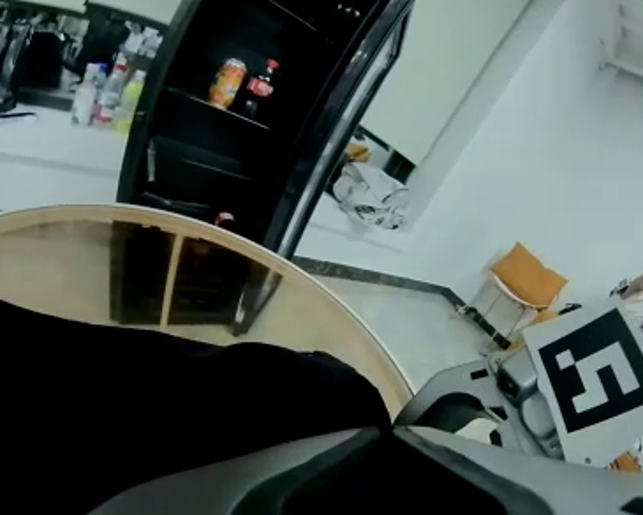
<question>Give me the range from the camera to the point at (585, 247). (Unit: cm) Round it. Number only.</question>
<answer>143</answer>
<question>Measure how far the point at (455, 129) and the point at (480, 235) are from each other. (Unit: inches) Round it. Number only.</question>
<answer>37</answer>
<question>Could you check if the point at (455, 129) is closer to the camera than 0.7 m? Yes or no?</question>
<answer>no</answer>
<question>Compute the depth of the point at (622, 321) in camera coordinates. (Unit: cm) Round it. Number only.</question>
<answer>7</answer>
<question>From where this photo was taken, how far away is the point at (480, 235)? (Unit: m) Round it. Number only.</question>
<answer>1.94</answer>
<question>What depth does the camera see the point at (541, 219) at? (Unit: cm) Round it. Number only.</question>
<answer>172</answer>
